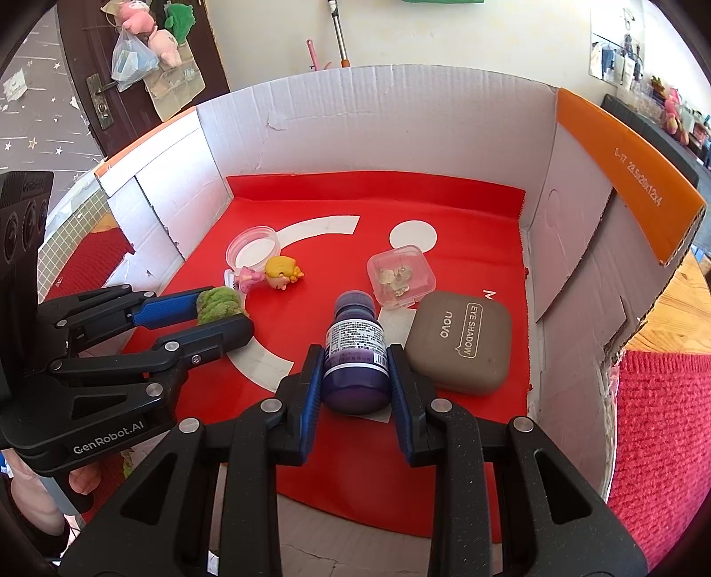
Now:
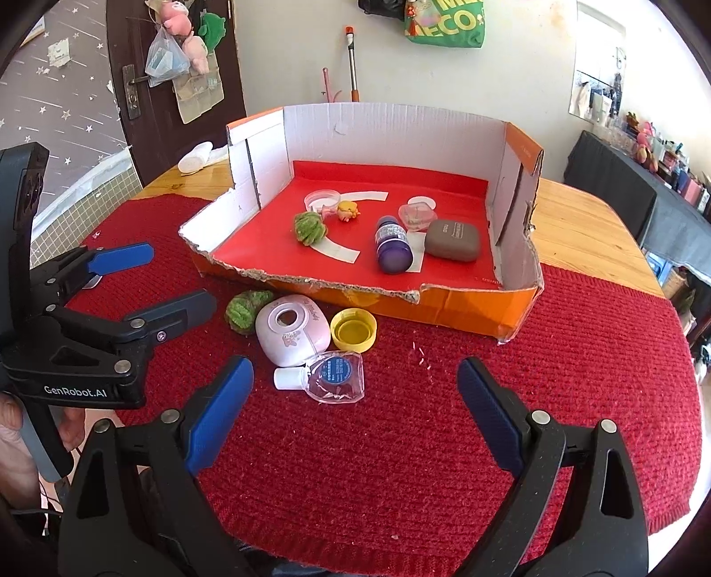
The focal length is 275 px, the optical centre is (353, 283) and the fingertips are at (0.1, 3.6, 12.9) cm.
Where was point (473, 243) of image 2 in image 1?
[496, 364]
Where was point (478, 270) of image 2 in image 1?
[500, 405]
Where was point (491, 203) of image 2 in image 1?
[529, 226]
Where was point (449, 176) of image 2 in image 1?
[459, 183]
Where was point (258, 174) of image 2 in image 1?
[168, 216]
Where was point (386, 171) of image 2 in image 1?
[357, 181]
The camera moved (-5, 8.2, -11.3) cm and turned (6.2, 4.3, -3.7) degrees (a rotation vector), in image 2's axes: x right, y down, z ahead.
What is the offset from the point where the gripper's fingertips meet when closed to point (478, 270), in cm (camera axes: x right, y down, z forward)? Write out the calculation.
In image 1: (500, 405)
Lens distortion: too large to triangulate
Depth by eye: about 21.2 cm
Right of the camera: about 10.4 cm
Down from the camera: about -1.0 cm
Offset = (right, down, depth) - fingertips = (10.4, -1.0, 21.2) - (0.1, 3.6, 12.9) = (10.3, -4.6, 8.3) cm
Between the fingers? no
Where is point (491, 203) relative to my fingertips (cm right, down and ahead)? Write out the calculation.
In image 1: (529, 226)
Lens distortion: too large to triangulate
Depth by eye: about 29.2 cm
Right of the camera: about 16.8 cm
Down from the camera: about -9.6 cm
Offset = (right, down, depth) - fingertips = (16.8, -9.6, 29.2) - (0.1, 3.6, 12.9) = (16.7, -13.2, 16.3) cm
Between the fingers? no
